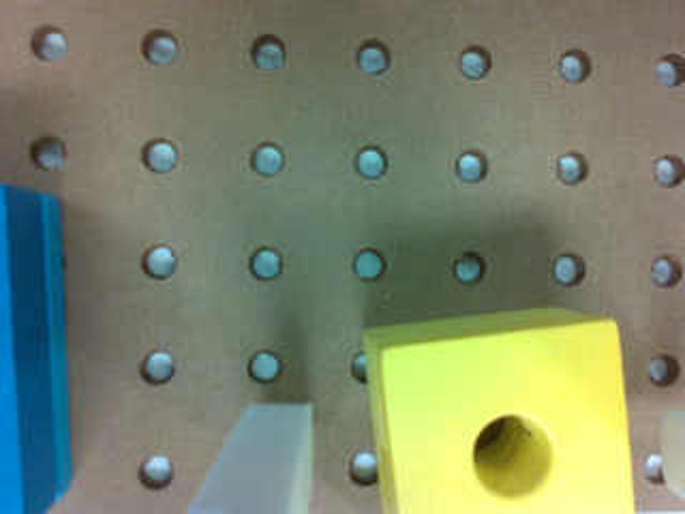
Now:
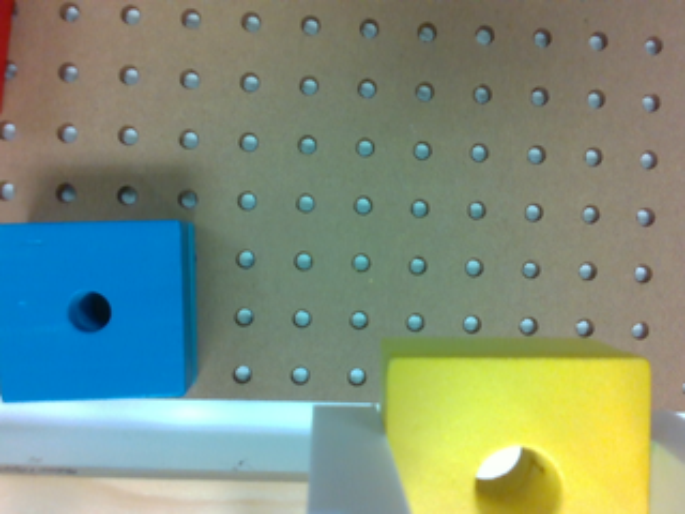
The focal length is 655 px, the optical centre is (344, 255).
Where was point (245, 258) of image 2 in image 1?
[159, 262]
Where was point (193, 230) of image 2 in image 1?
[59, 208]
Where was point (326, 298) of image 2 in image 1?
[308, 329]
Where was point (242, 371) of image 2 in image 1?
[157, 466]
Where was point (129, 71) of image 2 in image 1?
out of view
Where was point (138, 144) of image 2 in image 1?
out of view
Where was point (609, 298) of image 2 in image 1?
out of view
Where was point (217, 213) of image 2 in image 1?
[104, 177]
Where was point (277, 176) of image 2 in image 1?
[214, 109]
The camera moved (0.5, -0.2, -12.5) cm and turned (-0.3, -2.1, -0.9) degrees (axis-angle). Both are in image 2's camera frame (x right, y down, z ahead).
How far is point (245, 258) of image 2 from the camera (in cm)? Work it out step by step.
Same point in image 1: (159, 262)
Lens distortion: small
Without the rotation = (159, 262) rotated by (0.3, 2.1, 0.9) degrees = (185, 256)
Disparity in x = 185 - 245 = -60 px
Pixels from centre = 185 - 344 = -159 px
Depth = (focal length · move right - pixels from centre · move ahead) / disparity = (655 · 0.5 - (-159) · (-12.5)) / (-60) = (327.5 - 1987.5) / (-60) = -1660 / (-60) = 27.7 cm
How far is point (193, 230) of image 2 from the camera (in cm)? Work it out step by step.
Same point in image 1: (59, 208)
Lens distortion: small
Without the rotation = (59, 208) rotated by (0.3, 2.1, 0.9) degrees = (88, 201)
Disparity in x = 88 - 193 = -105 px
Pixels from centre = 88 - 344 = -256 px
Depth = (focal length · move right - pixels from centre · move ahead) / disparity = (655 · 0.5 - (-256) · (-12.5)) / (-105) = (327.5 - 3200) / (-105) = -2872.5 / (-105) = 27.4 cm
